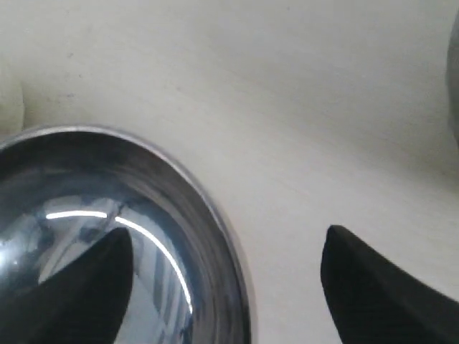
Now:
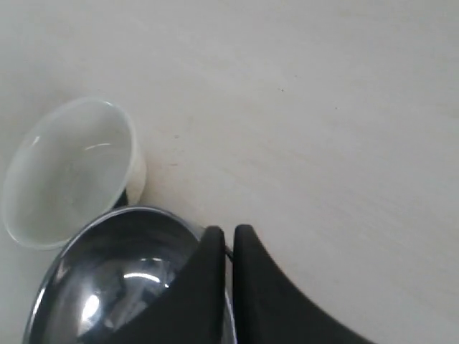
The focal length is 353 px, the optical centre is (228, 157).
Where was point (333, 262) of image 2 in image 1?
[291, 205]
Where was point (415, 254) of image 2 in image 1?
[396, 187]
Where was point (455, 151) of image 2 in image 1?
[443, 52]
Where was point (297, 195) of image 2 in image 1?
[242, 121]
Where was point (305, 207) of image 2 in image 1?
[253, 136]
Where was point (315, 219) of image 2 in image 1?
[266, 151]
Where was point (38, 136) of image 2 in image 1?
out of view
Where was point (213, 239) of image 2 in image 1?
on the gripper
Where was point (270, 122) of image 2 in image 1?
[202, 24]
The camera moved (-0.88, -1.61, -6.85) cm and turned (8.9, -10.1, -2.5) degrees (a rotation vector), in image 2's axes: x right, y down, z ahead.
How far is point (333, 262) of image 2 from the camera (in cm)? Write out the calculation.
Match in image 1: (291, 205)
Lens distortion: small
With the camera's turn undone = (291, 205) rotated by (-8.9, 10.1, 2.5) degrees = (358, 271)
Disparity in x = 358 - 333 = 25 px
Pixels from centre = 358 - 228 = 130 px
Depth = (focal length * move right - pixels from centre * move ahead) / disparity = (353 * (-0.88) - 130 * (-6.85)) / 25 = (-310.64 - (-890.5)) / 25 = 579.86 / 25 = 23.2 cm
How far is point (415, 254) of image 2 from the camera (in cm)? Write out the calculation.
Match in image 1: (396, 187)
Lens distortion: small
With the camera's turn undone = (396, 187) rotated by (-8.9, 10.1, 2.5) degrees = (484, 260)
Disparity in x = 484 - 415 = 69 px
Pixels from centre = 484 - 228 = 256 px
Depth = (focal length * move right - pixels from centre * move ahead) / disparity = (353 * (-0.88) - 256 * (-6.85)) / 69 = (-310.64 - (-1753.6)) / 69 = 1442.96 / 69 = 20.9 cm
